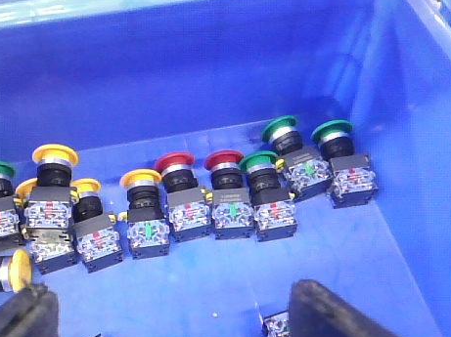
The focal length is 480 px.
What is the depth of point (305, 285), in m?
0.10
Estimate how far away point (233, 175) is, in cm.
43.2
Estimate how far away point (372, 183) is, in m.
0.42
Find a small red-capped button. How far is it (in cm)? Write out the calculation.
Pixel: (224, 155)
Edges: (205, 162), (242, 153)
Apparent size = sqrt((242 - 205)**2 + (162 - 153)**2) = 38 px
Real size ~ 3.5 cm
Depth = focal length * real size / apparent size = 480 * 3.5 / 38 = 44.2 cm
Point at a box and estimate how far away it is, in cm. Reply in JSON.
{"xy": [131, 78], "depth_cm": 40.7}
